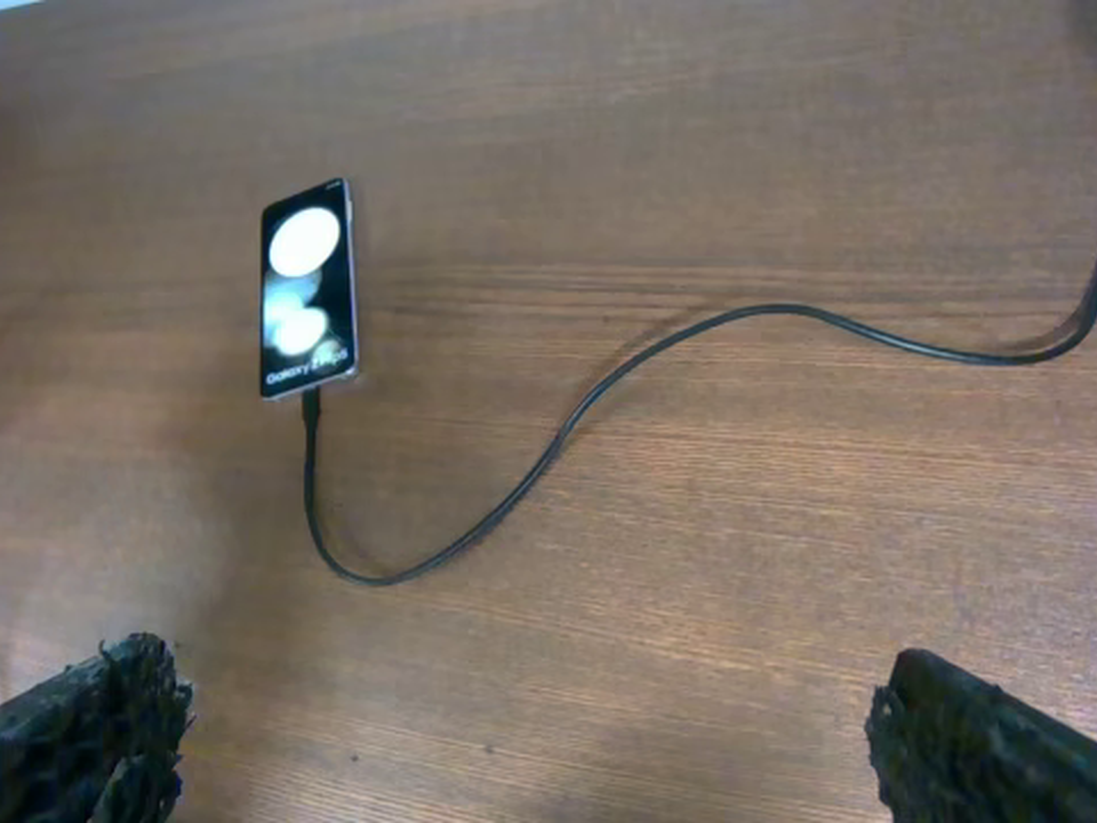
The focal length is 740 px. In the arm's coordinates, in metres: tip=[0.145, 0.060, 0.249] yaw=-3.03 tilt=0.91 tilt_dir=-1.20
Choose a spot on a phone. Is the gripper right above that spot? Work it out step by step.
Phone: at (309, 309)
Spot straight below the gripper: (725, 738)
Error right in the picture ~ -0.244 m
Error up in the picture ~ 0.261 m
Picture right, in the arm's axes = (cos(yaw), sin(yaw)) = (cos(-3.03), sin(-3.03)) = (-0.994, -0.111)
Picture up, in the arm's axes = (-sin(yaw), cos(yaw)) = (0.111, -0.994)
Move = error right * picture right + error up * picture up = -0.244 * (-0.994, -0.111) + 0.261 * (0.111, -0.994) = (0.272, -0.232) m
New position = tip + move = (0.145, 0.060) + (0.272, -0.232) = (0.417, -0.172) m
Length of the move = sqrt(0.272**2 + (-0.232)**2) = 0.358 m
Lined up (within 0.02 m)? 0.358 >= 0.02, so no
